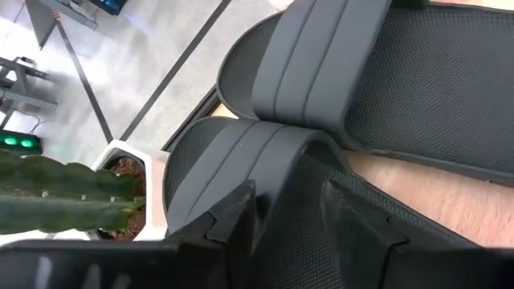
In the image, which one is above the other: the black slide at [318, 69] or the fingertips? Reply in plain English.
In the image, the black slide at [318, 69] is above the fingertips.
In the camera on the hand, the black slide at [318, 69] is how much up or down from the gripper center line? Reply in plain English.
For the arm to point straight at the black slide at [318, 69], its up/down shift in the gripper's own frame is 4.8cm up.
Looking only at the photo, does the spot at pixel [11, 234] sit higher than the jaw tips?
No.
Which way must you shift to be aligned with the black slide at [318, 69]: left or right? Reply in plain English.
In the photo, the black slide at [318, 69] is found to the right of the gripper.
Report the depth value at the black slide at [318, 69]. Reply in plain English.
The distance from the camera to the black slide at [318, 69] is 13.0cm.
